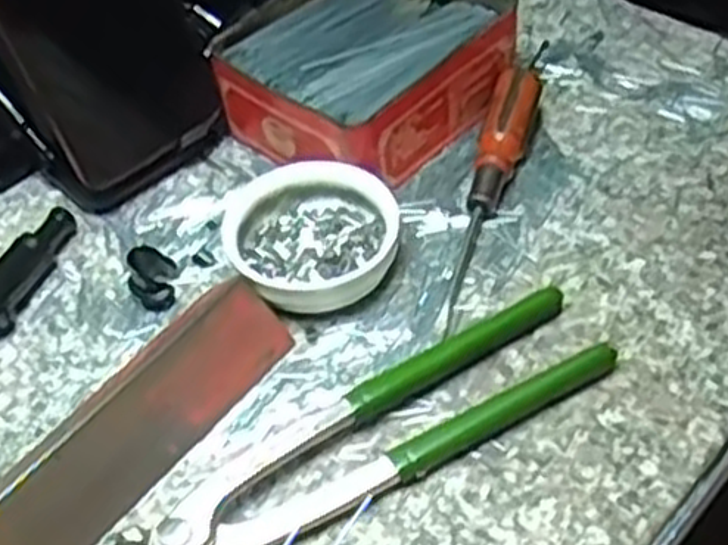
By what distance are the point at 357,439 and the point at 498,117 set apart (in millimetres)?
174

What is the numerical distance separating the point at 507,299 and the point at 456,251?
3.3cm

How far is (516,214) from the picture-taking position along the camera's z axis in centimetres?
47.3

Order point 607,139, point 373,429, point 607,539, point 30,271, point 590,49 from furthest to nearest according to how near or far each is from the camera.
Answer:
point 590,49
point 607,139
point 30,271
point 373,429
point 607,539

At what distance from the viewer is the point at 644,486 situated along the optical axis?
374 mm

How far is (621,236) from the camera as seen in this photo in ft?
1.51

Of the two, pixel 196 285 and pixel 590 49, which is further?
pixel 590 49

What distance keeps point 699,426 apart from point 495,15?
0.23 metres

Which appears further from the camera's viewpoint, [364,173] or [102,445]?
[364,173]

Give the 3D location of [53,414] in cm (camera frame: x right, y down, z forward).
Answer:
(-12.4, 5.7, 41.9)

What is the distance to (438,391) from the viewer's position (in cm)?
40.9

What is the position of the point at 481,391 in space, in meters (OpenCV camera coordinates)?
(0.046, 0.046, 0.409)

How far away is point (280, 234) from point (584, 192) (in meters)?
0.14

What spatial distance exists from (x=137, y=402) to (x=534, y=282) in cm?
17.2

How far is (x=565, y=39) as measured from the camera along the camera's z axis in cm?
56.5

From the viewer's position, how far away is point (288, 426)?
0.40 metres

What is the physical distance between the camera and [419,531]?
369 millimetres

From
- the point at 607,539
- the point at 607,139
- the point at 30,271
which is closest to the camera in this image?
the point at 607,539

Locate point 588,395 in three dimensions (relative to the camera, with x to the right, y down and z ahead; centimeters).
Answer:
(8.6, 4.7, 40.3)

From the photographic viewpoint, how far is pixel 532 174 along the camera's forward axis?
0.49 metres

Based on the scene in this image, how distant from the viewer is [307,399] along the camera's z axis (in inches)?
16.20

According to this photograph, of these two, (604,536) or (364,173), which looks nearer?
(604,536)

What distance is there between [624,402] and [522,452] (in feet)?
0.15
